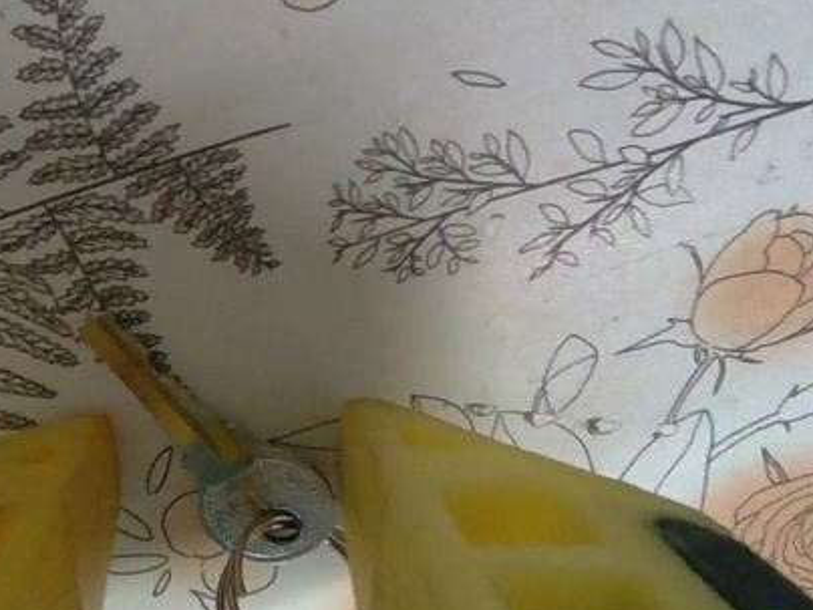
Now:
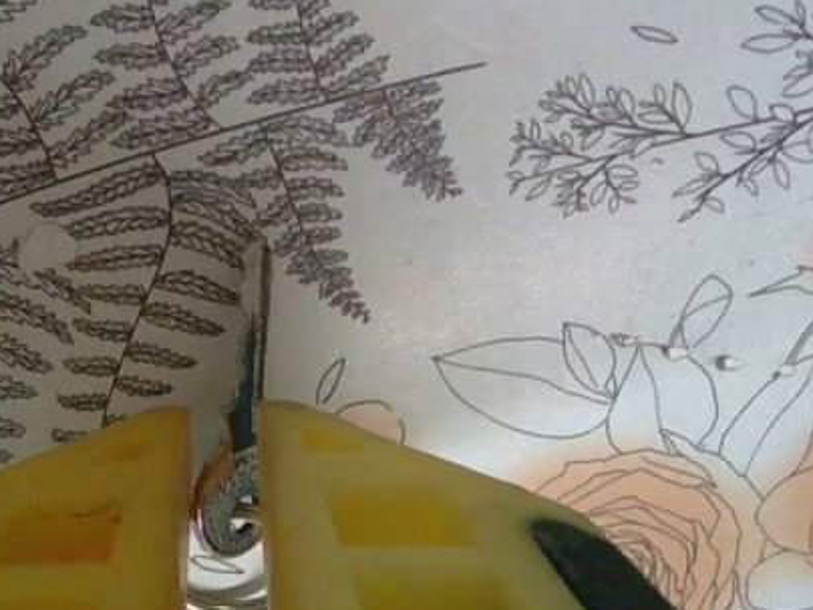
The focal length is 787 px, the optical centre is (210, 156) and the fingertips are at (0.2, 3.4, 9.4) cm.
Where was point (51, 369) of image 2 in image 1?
out of view
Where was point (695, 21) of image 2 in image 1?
[523, 61]
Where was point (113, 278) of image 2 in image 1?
out of view
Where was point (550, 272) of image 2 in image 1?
[389, 343]
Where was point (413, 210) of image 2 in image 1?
[227, 286]
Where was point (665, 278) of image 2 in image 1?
[520, 341]
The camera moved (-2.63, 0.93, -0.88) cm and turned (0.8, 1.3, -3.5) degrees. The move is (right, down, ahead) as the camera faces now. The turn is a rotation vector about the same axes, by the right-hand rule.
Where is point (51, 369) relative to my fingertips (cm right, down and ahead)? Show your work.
In image 1: out of view, so can't triangulate
Estimated depth ≈ 10.0 cm
Right of the camera = (x - centre x) * depth / focal length = (51 - 210) * 10.0 / 787 = -2.0 cm
Down from the camera = (y - centre y) * depth / focal length = (369 - 156) * 10.0 / 787 = 2.7 cm
From the fingertips = (right, down, depth) - fingertips = (-2.0, 2.7, 10.0) - (0.2, 3.4, 9.4) = (-2.2, -0.7, 0.6) cm
If I closed now, would that point be between the fingertips? maybe
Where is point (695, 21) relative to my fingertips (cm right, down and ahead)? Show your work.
In image 1: (523, 61)
Lens distortion: small
With the camera's turn undone = (523, 61) rotated by (-0.8, -1.3, 3.5) degrees = (507, 91)
Parallax in x = 507 - 695 = -188 px
Pixels from centre = 507 - 210 = 297 px
Depth = (focal length * move right - pixels from centre * move ahead) / parallax = (787 * (-2.63) - 297 * (-0.88)) / (-188) = (-2069.81 - (-261.36)) / (-188) = -1808.45 / (-188) = 9.6 cm
Right of the camera = (x - centre x) * depth / focal length = (695 - 210) * 9.6 / 787 = 5.9 cm
Down from the camera = (y - centre y) * depth / focal length = (21 - 156) * 9.6 / 787 = -1.6 cm
From the fingertips = (right, down, depth) - fingertips = (5.9, -1.6, 9.6) - (0.2, 3.4, 9.4) = (5.7, -5.0, 0.2) cm
If I closed now, would that point be between the fingertips? no
